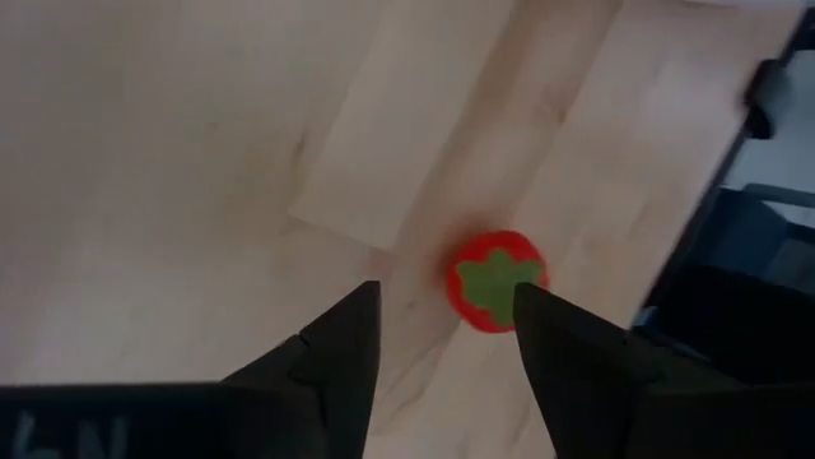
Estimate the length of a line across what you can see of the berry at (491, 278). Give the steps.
True span ~ 3.8 cm
Opposite edges: (461, 317), (524, 238)
Apparent span = sqrt((524 - 461)**2 + (317 - 238)**2) = 101 px
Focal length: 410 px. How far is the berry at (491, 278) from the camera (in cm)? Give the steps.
Distance = focal length * true span / apparent span = 410 * 3.8 / 101 = 15.4 cm
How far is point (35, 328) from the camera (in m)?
0.103
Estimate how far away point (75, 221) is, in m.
0.100
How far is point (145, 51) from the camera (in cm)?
9.6
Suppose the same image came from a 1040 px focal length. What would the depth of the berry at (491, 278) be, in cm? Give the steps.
Distance = focal length * true span / apparent span = 1040 * 3.8 / 101 = 39.1 cm
